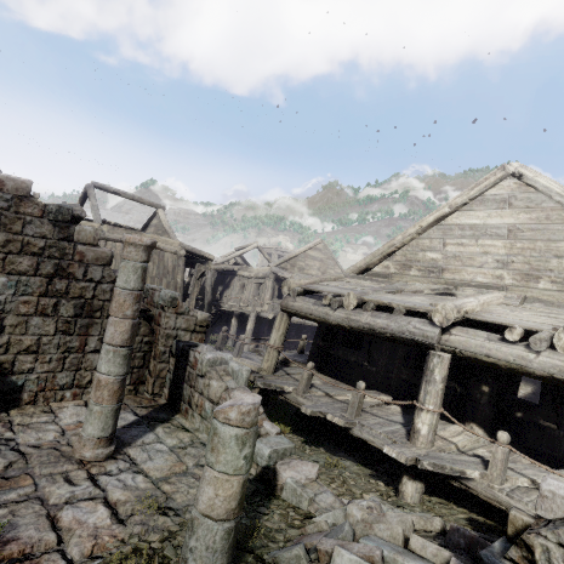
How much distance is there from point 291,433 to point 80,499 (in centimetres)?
649

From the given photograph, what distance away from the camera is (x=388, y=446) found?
279 inches

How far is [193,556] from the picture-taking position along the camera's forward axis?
4.09m

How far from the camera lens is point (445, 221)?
10.6 meters

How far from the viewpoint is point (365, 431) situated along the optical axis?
8.15 metres

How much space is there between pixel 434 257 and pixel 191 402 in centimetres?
727

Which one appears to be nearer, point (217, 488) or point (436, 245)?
point (217, 488)

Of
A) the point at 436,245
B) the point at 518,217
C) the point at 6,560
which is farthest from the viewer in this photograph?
the point at 436,245

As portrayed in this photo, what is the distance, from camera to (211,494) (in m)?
4.12

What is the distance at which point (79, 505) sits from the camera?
5313 millimetres

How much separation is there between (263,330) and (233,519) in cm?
2248

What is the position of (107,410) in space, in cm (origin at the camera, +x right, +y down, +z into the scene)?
(-306, 225, 655)

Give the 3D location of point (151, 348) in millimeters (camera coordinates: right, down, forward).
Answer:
(-3471, 1759, 9953)

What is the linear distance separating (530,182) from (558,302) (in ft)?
8.94

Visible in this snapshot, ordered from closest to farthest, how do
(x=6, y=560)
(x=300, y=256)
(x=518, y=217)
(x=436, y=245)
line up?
(x=6, y=560) → (x=518, y=217) → (x=436, y=245) → (x=300, y=256)

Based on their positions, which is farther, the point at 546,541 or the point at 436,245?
the point at 436,245

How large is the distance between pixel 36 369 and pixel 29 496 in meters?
3.50

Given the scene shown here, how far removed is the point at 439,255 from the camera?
10.6 meters

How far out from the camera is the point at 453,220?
1044 cm

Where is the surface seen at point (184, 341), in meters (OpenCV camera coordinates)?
(-2.57, 1.56, 9.97)

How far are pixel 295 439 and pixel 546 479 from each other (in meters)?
6.90

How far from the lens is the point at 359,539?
5099mm

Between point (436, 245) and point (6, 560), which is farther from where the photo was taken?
point (436, 245)
